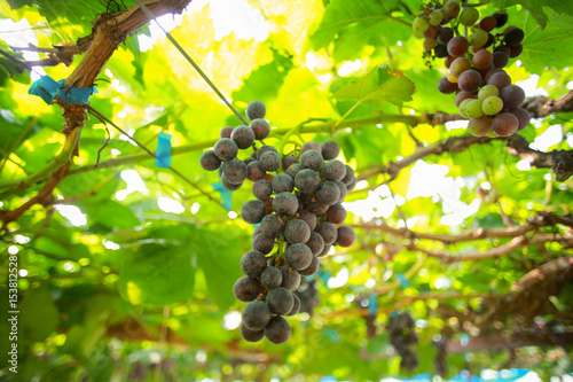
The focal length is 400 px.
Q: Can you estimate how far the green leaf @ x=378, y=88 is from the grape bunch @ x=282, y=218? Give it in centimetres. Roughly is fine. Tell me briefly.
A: distance from the grape bunch @ x=282, y=218 to the green leaf @ x=378, y=88 is roughly 15 cm
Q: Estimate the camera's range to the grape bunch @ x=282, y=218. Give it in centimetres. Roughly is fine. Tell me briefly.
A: The distance from the camera to the grape bunch @ x=282, y=218 is 31 cm.
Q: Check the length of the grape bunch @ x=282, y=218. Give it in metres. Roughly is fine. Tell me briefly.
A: Taking its longest dimension, the grape bunch @ x=282, y=218 measures about 0.19 m.
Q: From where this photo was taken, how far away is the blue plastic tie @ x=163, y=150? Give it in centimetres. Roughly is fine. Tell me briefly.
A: In camera coordinates, the blue plastic tie @ x=163, y=150 has a depth of 38 cm.
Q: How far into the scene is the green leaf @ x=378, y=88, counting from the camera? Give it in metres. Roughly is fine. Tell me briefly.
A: The camera is separated from the green leaf @ x=378, y=88 by 0.37 m.
